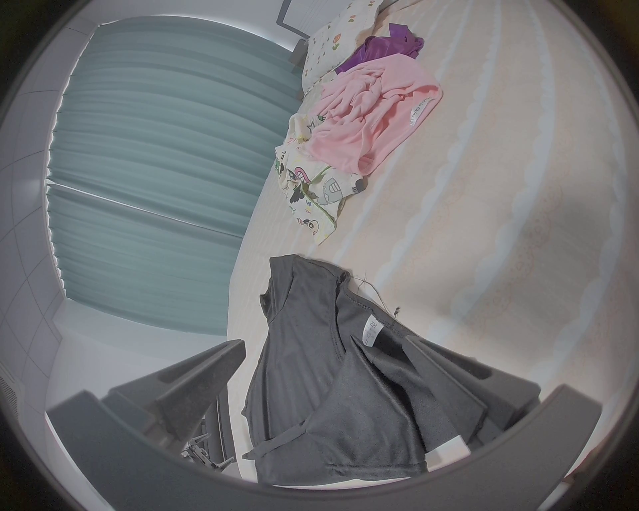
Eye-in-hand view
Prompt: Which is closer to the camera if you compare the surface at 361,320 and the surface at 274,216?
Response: the surface at 361,320

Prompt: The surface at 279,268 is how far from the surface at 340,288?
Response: 21.7 centimetres

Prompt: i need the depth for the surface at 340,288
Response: 21.0 centimetres

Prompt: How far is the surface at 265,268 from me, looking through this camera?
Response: 52.6 centimetres

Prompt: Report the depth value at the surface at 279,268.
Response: 39.1 centimetres

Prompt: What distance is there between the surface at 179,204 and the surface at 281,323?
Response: 157.0 centimetres

